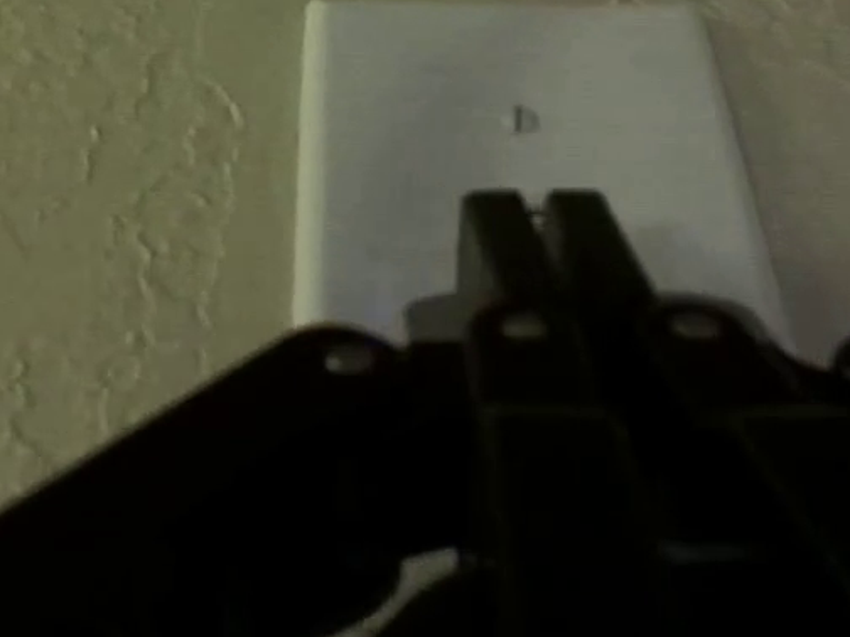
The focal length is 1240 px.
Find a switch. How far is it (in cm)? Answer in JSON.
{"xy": [437, 130], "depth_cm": 23.0}
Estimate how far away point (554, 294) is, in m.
0.14
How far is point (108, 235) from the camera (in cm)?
22.0
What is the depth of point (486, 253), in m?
0.15
